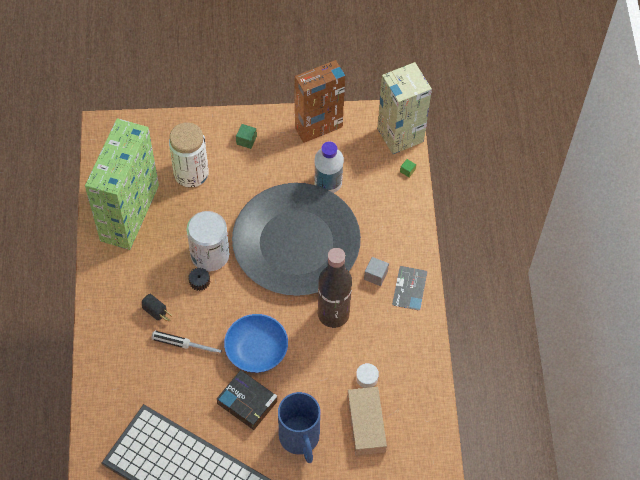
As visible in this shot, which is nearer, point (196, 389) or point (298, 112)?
point (196, 389)

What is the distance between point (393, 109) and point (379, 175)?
0.155m

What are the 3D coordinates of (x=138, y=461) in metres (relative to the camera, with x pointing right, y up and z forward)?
(-0.318, -0.388, 2.332)

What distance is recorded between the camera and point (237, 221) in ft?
8.403

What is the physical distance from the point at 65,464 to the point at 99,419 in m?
0.886

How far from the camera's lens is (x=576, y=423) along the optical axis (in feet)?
9.819

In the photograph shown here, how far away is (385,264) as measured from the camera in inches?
98.61

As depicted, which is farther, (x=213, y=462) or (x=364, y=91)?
(x=364, y=91)

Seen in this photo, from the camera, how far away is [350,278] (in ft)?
7.756

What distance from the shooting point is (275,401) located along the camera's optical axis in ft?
7.853

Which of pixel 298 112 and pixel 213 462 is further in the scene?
pixel 298 112

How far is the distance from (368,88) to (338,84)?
1217 millimetres

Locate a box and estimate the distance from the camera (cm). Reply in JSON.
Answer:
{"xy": [122, 183], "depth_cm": 238.1}

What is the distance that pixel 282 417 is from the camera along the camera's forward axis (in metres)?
2.345

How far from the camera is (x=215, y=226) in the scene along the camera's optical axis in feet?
8.050

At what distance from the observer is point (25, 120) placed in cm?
369.1

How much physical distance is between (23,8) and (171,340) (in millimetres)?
1775

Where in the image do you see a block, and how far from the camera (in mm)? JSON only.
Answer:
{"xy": [376, 271], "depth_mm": 2497}

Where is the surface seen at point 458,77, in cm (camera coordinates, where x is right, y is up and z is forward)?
(39.4, 46.2, 378.0)
